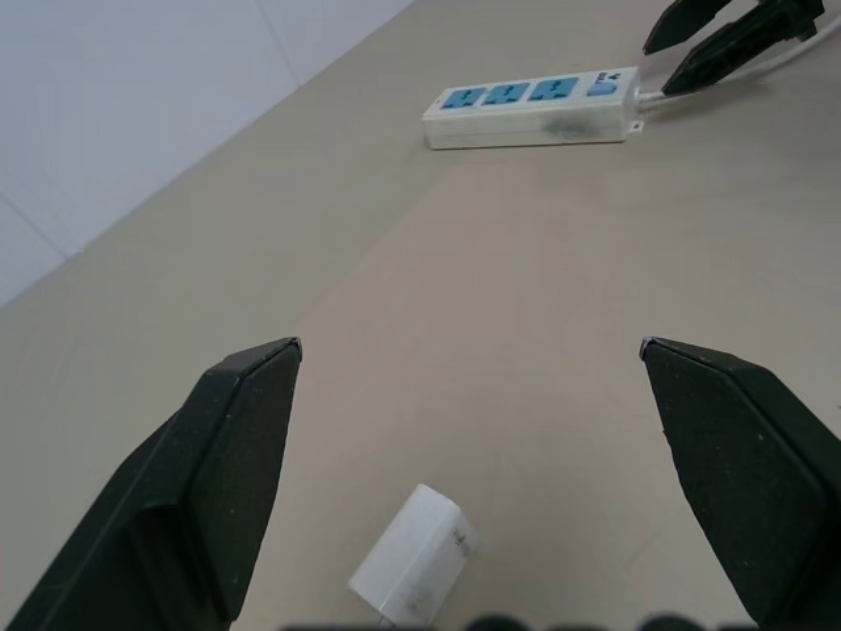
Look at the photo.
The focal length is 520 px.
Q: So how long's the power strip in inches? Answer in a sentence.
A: Measured end to end, the power strip is approximately 6.7 inches.
